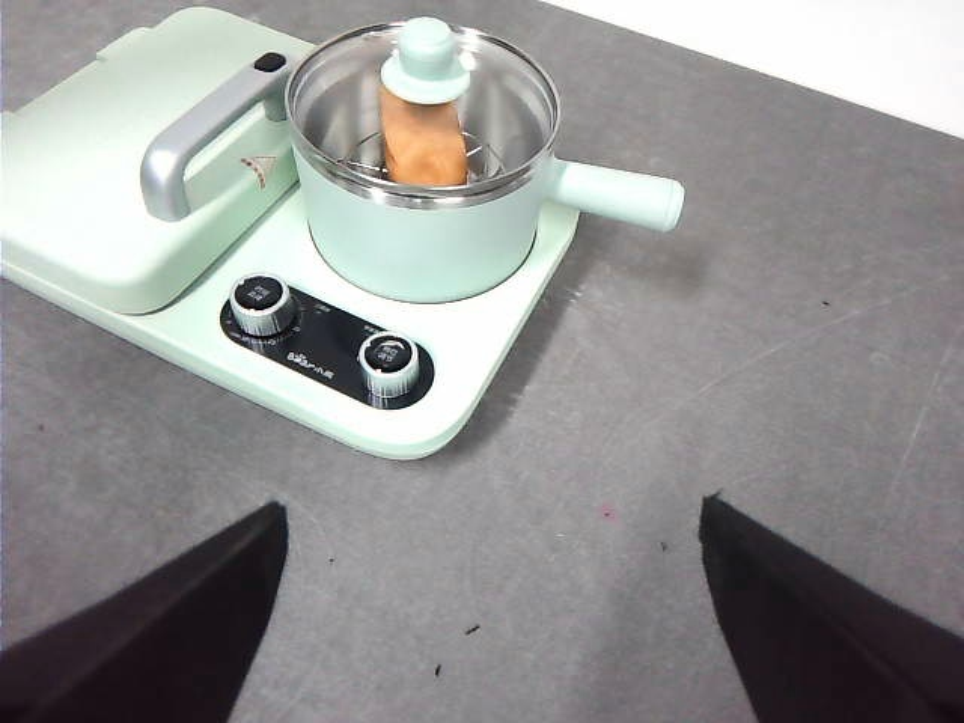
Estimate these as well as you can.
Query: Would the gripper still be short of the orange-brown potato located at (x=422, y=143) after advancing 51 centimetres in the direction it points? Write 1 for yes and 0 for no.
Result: 0
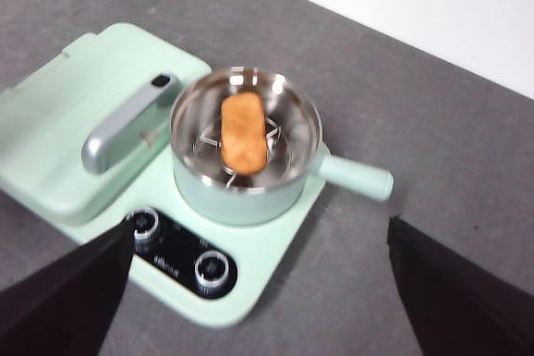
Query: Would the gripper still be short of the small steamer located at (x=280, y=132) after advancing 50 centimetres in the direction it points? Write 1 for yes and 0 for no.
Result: 0
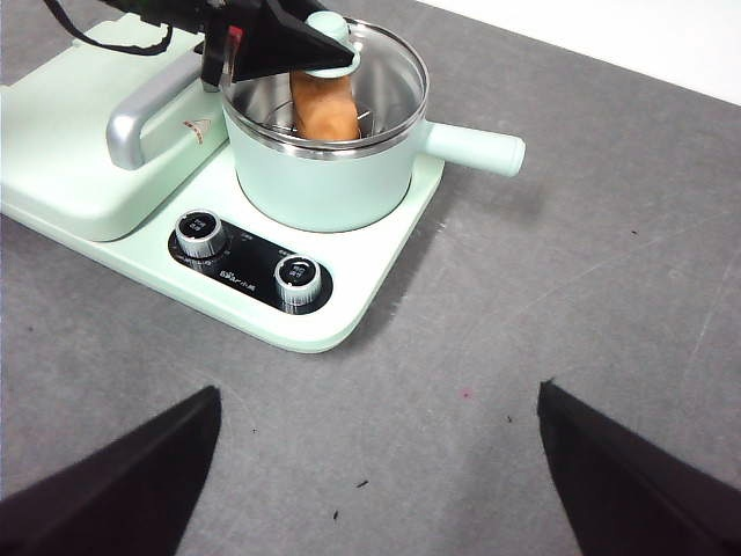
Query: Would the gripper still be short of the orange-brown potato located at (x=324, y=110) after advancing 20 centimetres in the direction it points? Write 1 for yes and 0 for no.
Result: 1
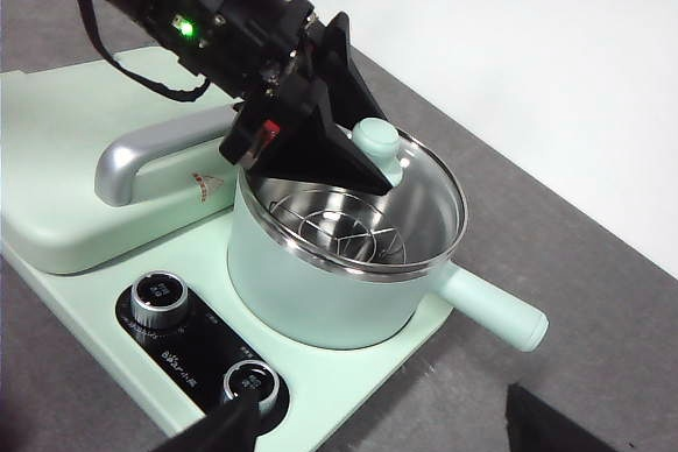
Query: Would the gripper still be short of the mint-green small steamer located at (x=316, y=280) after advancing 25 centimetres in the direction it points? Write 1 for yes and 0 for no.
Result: 0
